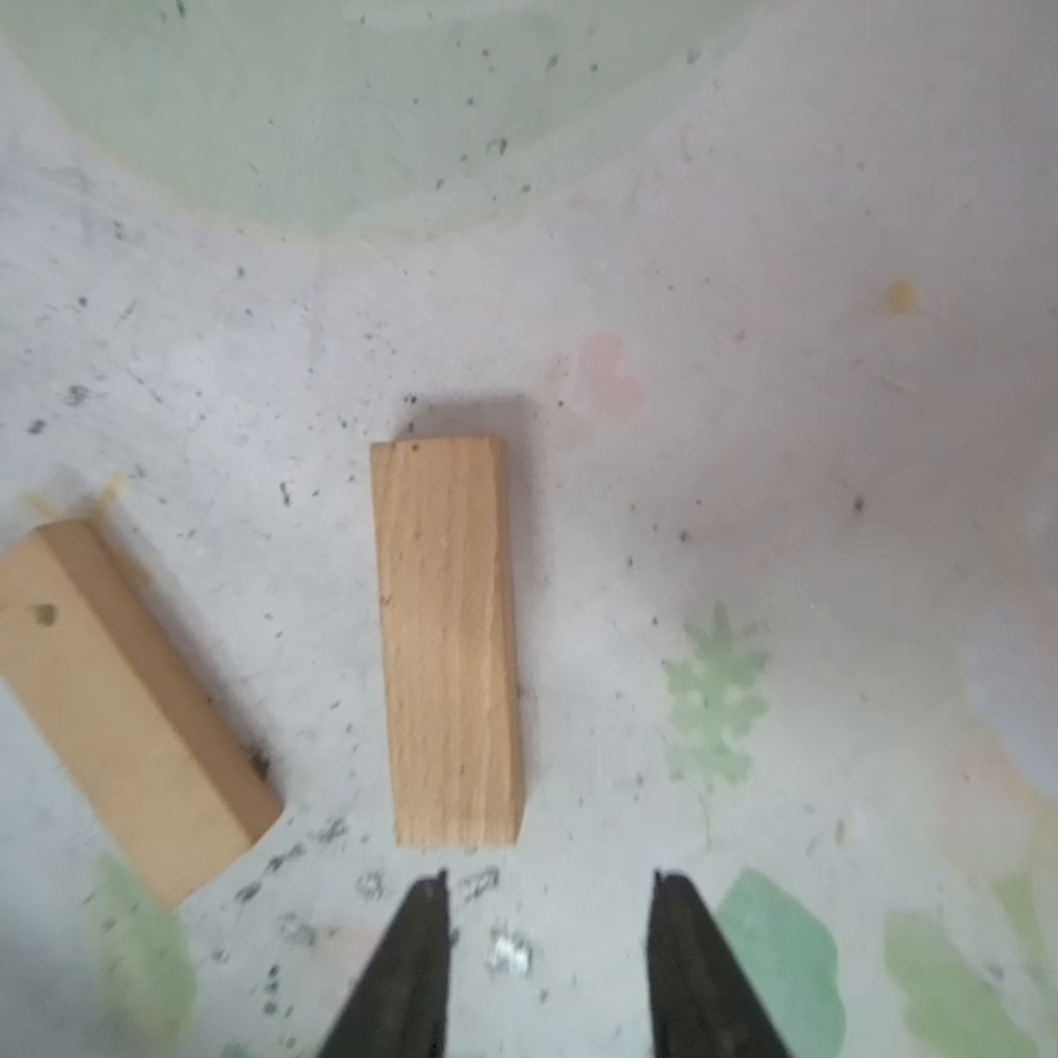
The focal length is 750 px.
Can you estimate how long the tan plank at 99,678 is (inches)? Just the number.
Answer: 2.9
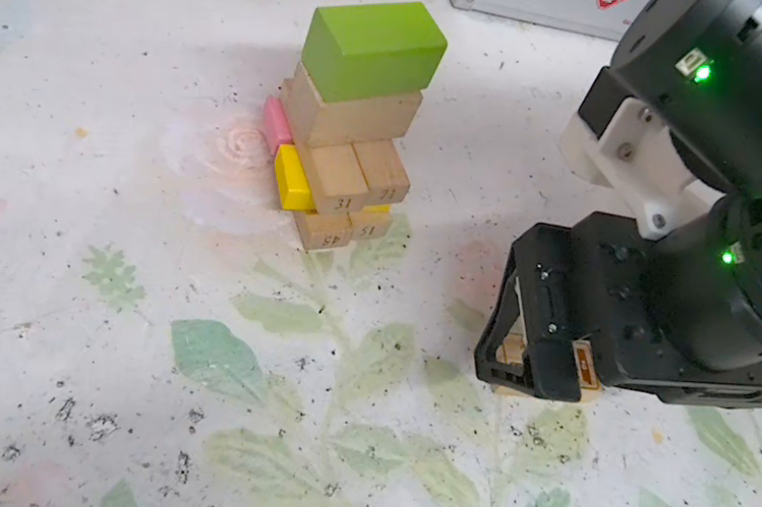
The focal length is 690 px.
Can you estimate how long the lime-green block is (inches)? Just the number.
Answer: 2.7
